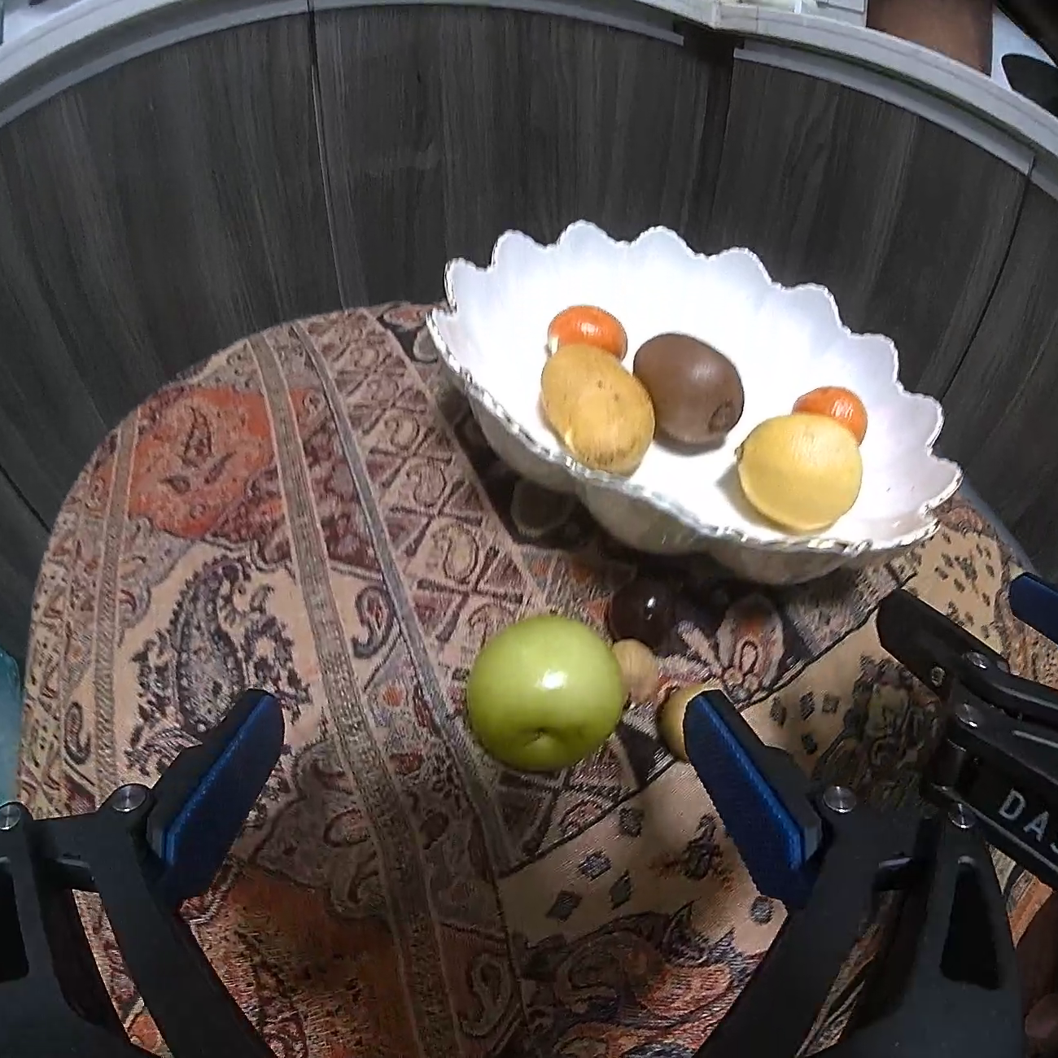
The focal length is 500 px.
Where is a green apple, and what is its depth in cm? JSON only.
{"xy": [545, 688], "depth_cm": 13.2}
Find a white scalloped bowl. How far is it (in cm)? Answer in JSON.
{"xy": [784, 339], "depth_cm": 27.5}
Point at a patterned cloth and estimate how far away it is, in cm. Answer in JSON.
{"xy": [306, 523], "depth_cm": 21.4}
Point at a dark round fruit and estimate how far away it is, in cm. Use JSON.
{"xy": [640, 611], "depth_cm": 17.2}
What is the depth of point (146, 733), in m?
0.151
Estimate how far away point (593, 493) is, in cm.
15.6
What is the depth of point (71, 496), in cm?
22.8
